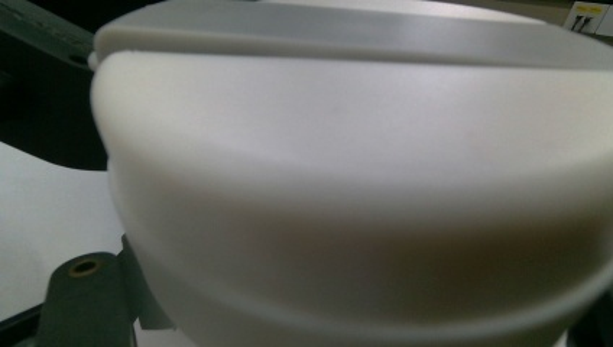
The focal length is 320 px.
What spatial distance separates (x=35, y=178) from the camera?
0.667 ft

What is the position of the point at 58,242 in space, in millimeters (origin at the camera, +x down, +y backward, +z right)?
(36, -161, -128)

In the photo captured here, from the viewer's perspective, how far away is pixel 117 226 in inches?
6.77

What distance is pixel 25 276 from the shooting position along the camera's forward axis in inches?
5.67

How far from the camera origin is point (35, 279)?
143 millimetres

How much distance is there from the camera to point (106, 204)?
0.610ft

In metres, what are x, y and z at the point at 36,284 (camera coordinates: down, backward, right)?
(0.050, -0.142, -0.122)

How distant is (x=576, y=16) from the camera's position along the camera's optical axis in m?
0.962

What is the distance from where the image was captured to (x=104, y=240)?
0.536 feet

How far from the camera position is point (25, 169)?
0.690 ft

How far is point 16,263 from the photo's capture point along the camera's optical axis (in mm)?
150
